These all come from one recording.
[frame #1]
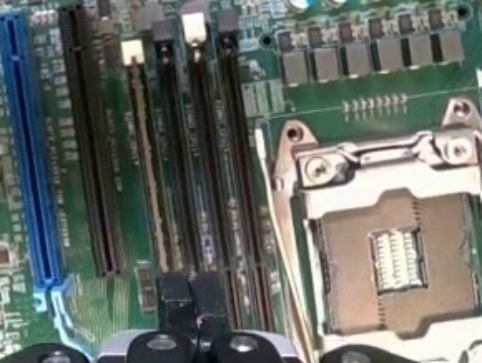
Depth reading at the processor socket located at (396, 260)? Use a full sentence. The processor socket located at (396, 260) sits 0.233 m from the camera.
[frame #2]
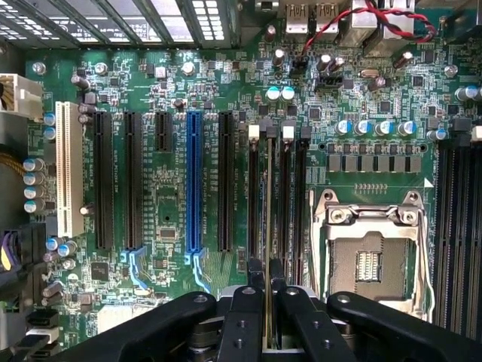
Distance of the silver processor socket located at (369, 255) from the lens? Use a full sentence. From the lens, the silver processor socket located at (369, 255) is about 0.196 m away.
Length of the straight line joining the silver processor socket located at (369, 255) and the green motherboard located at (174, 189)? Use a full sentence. Measured in 3D, the distance from the silver processor socket located at (369, 255) to the green motherboard located at (174, 189) is 0.137 m.
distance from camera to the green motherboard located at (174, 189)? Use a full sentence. The z-distance from the camera to the green motherboard located at (174, 189) is 0.199 m.
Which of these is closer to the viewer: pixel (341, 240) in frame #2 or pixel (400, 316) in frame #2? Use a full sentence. Looking at pixel (341, 240) in frame #2 and pixel (400, 316) in frame #2, the camera sits closer to pixel (400, 316) in frame #2.
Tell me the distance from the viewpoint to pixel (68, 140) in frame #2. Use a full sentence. From where the picture was taken, pixel (68, 140) in frame #2 is about 0.183 m away.
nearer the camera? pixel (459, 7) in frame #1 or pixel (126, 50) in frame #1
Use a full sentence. Checking pixel (459, 7) in frame #1 against pixel (126, 50) in frame #1, the one with less depth is pixel (126, 50) in frame #1.
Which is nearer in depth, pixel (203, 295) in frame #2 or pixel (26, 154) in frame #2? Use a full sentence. Of pixel (203, 295) in frame #2 and pixel (26, 154) in frame #2, the lower depth value goes to pixel (203, 295) in frame #2.
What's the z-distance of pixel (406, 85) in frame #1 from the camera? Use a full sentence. From the lens, pixel (406, 85) in frame #1 is about 0.228 m away.
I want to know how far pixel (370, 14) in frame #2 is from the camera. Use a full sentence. Pixel (370, 14) in frame #2 sits 0.163 m from the camera.
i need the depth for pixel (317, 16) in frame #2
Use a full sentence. The camera sees pixel (317, 16) in frame #2 at a depth of 0.176 m.
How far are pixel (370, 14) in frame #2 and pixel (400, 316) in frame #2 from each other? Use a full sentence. The direct distance between pixel (370, 14) in frame #2 and pixel (400, 316) in frame #2 works out to 0.155 m.
